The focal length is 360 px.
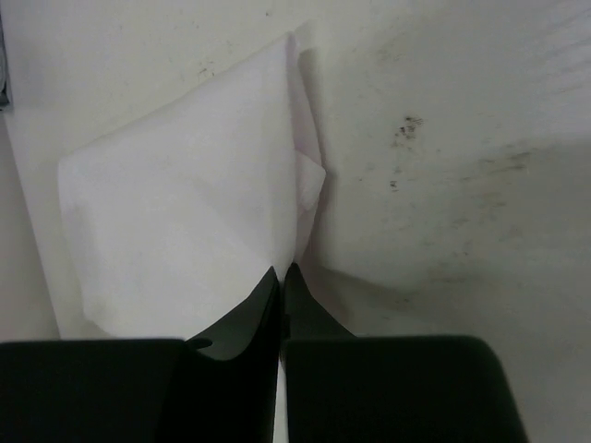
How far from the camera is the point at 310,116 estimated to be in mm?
135

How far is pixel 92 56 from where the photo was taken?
0.277 metres

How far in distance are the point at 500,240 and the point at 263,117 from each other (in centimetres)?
9.8

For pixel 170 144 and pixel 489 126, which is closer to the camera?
pixel 489 126

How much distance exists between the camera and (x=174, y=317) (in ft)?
0.811

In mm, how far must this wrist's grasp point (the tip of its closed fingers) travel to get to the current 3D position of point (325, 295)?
20

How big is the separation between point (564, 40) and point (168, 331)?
26.0cm

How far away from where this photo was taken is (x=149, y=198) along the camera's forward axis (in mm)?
239

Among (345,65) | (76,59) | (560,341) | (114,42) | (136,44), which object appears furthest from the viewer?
(76,59)

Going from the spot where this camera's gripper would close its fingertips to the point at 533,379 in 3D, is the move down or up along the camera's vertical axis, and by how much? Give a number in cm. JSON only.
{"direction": "down", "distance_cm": 2.4}

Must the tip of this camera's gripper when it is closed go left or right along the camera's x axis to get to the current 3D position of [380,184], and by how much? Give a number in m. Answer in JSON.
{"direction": "right", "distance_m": 0.033}

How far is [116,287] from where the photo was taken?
316mm

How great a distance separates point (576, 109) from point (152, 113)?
8.26 inches

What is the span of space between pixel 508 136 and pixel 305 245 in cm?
8.1

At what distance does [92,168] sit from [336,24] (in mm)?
260

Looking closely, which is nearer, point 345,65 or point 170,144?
point 345,65

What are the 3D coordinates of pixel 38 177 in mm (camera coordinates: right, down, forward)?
(-367, -67, 509)

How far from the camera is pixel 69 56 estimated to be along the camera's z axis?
0.315 metres

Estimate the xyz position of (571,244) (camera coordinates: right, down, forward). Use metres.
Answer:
(0.067, 0.005, 0.088)

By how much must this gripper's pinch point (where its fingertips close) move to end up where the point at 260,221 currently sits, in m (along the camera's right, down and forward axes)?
(-0.011, -0.021, 0.014)

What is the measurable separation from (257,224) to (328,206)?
0.132ft

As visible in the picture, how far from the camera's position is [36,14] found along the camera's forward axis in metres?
0.358

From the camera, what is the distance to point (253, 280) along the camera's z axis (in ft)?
0.578

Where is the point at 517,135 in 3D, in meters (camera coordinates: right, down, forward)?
(0.056, -0.023, 0.091)

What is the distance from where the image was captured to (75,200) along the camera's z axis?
1.138ft

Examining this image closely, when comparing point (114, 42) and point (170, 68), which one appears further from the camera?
point (114, 42)

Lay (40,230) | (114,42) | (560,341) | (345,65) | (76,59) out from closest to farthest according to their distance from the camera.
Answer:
1. (560,341)
2. (345,65)
3. (114,42)
4. (76,59)
5. (40,230)
